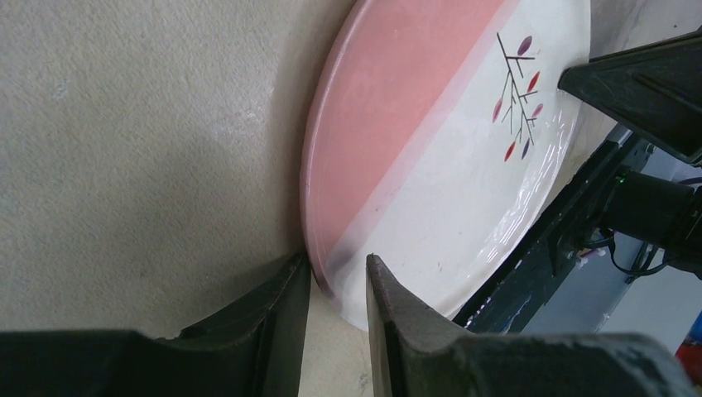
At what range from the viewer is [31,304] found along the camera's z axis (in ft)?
0.31

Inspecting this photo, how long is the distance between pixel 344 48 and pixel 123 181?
0.08 metres

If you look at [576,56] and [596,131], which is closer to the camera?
[576,56]

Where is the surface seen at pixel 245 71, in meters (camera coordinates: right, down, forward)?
(-0.033, -0.039, 0.107)

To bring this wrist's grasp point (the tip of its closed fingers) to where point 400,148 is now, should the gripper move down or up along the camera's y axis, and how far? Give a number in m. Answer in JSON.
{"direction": "up", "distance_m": 0.047}

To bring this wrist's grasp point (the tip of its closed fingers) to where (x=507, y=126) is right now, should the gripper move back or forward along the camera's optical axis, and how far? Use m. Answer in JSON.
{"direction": "forward", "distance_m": 0.058}

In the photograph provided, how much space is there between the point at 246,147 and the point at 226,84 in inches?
0.81

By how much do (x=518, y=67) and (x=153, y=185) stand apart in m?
0.18

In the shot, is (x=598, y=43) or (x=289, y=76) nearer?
(x=289, y=76)

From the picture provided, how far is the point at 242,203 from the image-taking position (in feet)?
0.41

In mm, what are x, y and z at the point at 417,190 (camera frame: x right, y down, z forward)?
(31, -5, 176)

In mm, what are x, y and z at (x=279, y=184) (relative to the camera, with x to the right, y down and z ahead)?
(-28, -6, 130)

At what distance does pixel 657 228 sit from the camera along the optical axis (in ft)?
1.07

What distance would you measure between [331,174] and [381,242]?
2.05 inches

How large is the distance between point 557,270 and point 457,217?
0.22 metres

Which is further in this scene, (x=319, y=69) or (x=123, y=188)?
(x=319, y=69)

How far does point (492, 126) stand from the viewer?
0.20 m

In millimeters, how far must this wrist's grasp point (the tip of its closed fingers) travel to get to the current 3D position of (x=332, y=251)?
5

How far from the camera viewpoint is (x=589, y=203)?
0.34 meters

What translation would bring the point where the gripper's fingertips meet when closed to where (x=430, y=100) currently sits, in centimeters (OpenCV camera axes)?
(4.0, -6.8, 0.8)

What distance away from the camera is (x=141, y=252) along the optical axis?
108 mm

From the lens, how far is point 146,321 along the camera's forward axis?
11.8cm

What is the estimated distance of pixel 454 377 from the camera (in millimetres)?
31

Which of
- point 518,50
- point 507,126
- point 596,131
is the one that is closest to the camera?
point 518,50

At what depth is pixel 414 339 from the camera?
6.5 centimetres

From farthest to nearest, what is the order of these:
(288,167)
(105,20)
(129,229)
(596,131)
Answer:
(596,131) > (288,167) > (129,229) > (105,20)

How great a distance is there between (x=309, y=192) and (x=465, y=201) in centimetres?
11.4
